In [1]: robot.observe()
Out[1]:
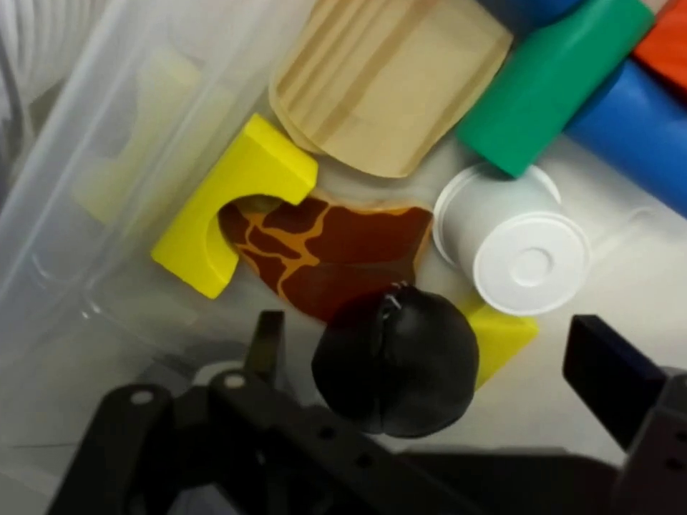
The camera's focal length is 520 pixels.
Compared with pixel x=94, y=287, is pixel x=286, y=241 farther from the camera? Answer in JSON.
{"value": false}

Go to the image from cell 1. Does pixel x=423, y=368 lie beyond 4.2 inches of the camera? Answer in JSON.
{"value": true}

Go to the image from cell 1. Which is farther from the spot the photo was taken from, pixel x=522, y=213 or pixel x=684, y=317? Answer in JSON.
{"value": "pixel x=684, y=317"}

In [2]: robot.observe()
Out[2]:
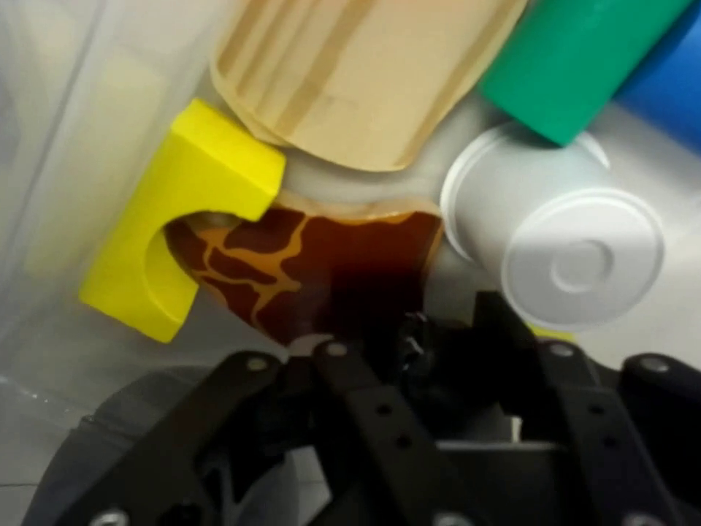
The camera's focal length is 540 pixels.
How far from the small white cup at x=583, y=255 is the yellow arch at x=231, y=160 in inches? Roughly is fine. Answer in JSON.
{"value_in": 4}

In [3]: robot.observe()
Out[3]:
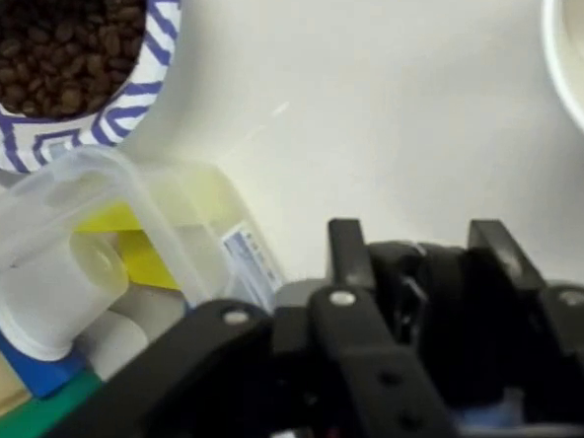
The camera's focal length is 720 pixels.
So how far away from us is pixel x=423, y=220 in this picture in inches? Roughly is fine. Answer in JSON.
{"value_in": 12}

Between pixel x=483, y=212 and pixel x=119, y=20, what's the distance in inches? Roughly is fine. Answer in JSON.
{"value_in": 7}

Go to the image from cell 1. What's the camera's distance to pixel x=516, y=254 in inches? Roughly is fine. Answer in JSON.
{"value_in": 7}

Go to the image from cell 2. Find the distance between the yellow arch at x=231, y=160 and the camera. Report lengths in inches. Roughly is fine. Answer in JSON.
{"value_in": 5}

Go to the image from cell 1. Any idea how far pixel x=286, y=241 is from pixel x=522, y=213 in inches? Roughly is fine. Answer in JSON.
{"value_in": 3}

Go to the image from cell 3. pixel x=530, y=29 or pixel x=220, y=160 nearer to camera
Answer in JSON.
{"value": "pixel x=530, y=29"}

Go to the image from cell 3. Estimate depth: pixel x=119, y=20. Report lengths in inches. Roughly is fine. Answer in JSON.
{"value_in": 12}

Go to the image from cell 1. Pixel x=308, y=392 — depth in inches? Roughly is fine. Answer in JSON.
{"value_in": 10}

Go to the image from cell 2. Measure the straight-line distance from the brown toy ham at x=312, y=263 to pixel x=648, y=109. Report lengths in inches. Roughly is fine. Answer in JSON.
{"value_in": 4}

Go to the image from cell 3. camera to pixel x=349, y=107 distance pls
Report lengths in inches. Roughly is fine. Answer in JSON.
{"value_in": 12}

